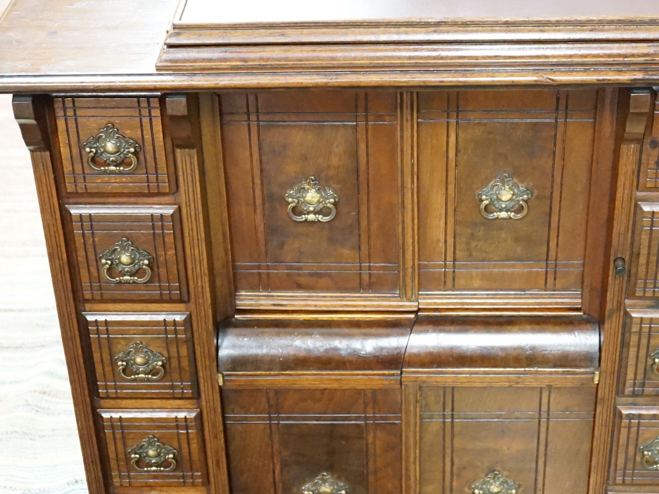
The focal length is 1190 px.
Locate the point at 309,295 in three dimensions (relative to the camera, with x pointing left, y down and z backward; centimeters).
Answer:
(3, 8, -193)

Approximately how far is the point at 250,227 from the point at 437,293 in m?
0.32

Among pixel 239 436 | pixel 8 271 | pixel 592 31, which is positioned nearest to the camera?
pixel 592 31

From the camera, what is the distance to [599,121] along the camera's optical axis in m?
1.74

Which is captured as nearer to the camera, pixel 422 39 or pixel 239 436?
pixel 422 39

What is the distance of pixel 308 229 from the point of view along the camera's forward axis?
187cm

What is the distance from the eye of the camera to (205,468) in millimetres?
2030

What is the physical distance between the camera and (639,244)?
1.76m

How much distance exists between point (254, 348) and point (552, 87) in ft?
2.10

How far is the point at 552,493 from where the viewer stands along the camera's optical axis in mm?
2049

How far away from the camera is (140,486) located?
6.74 feet

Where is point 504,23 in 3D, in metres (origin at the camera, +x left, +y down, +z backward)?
(-0.24, -0.31, -1.63)

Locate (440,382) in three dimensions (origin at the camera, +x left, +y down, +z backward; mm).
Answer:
(-180, 219, -1915)

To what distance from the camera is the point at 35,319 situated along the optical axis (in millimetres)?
2986

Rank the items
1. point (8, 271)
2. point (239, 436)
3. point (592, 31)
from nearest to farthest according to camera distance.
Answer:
1. point (592, 31)
2. point (239, 436)
3. point (8, 271)

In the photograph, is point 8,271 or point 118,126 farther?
point 8,271

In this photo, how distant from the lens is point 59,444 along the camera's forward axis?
2.62m

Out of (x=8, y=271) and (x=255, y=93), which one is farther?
(x=8, y=271)

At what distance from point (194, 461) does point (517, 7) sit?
0.93 meters

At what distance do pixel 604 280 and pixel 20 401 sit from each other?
147cm

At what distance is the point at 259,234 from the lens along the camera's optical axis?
188 centimetres

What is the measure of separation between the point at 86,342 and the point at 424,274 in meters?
0.55

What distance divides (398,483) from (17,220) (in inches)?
67.1
